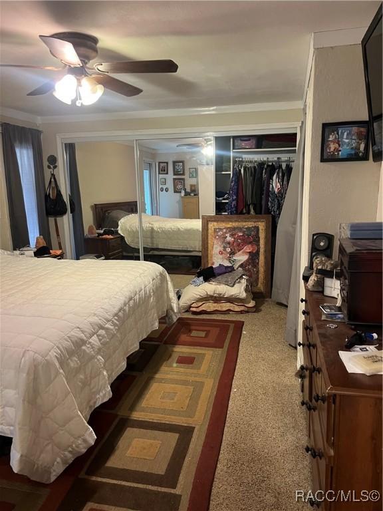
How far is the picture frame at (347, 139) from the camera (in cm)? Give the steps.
Opposite edges: (321, 141), (369, 141)
Actual span ~ 29.5 cm
Span in the image = 369 - 321 = 48 px
Focal length ~ 350 px
Distance from the camera = focal length * actual span / span in the image = 350 * 29.5 / 48 = 215.1 cm
